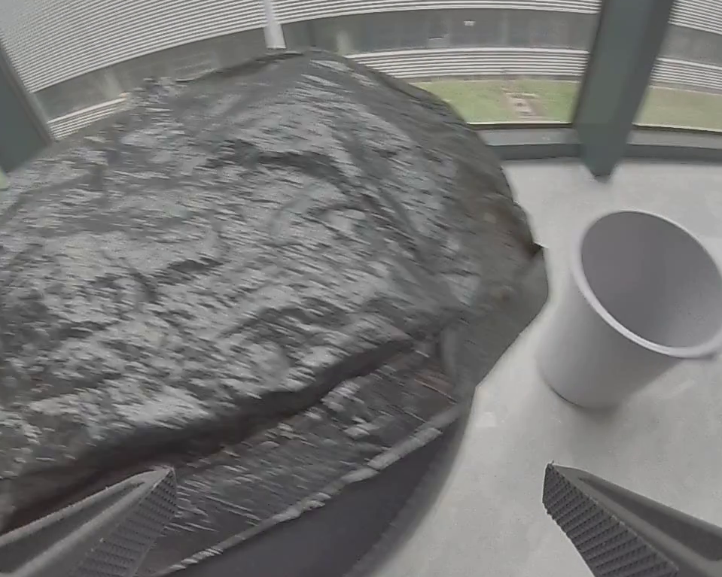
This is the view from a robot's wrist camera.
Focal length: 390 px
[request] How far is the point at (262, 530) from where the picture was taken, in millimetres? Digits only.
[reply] 109
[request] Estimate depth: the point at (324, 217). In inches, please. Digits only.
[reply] 6.4
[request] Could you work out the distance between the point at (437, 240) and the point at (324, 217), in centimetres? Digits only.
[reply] 4.8
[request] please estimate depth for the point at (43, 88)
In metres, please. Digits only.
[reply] 0.733
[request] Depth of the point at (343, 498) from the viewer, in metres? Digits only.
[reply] 0.119
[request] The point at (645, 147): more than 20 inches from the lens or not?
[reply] Yep.
